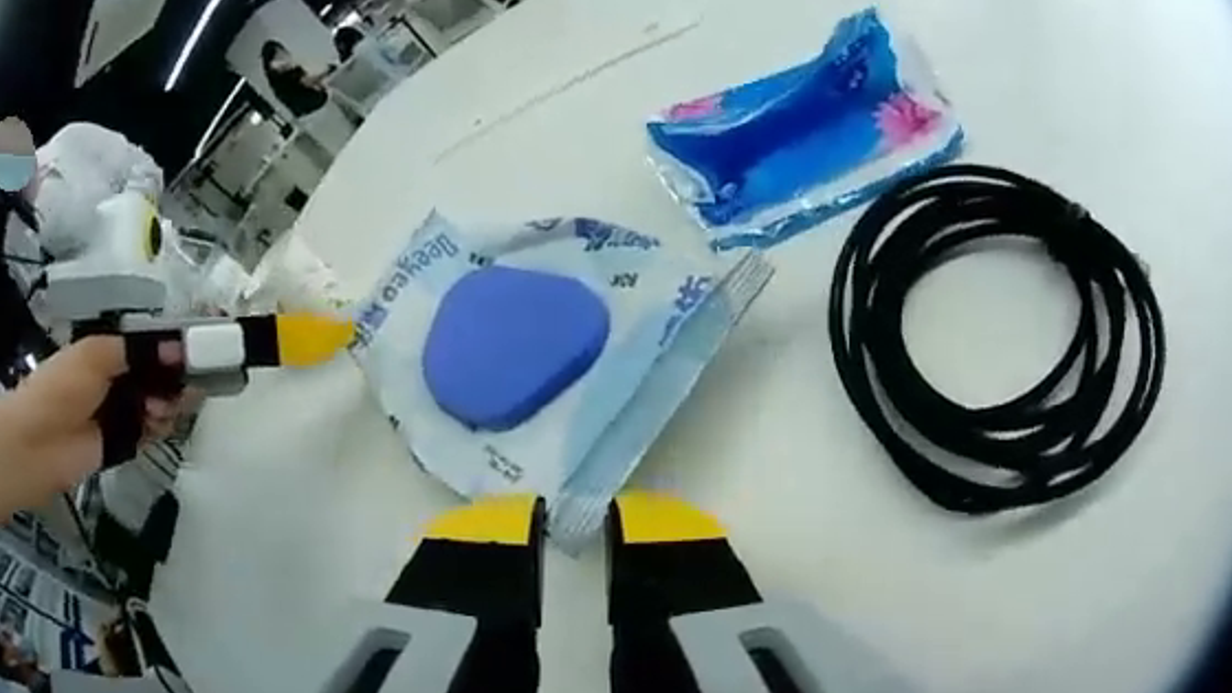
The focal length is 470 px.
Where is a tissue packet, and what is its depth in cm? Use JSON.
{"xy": [676, 304], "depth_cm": 14.7}
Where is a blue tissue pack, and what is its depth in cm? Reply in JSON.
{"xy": [764, 157], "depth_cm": 18.6}
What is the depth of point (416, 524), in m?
0.184
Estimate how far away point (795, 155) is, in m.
0.179
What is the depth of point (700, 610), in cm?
6.1
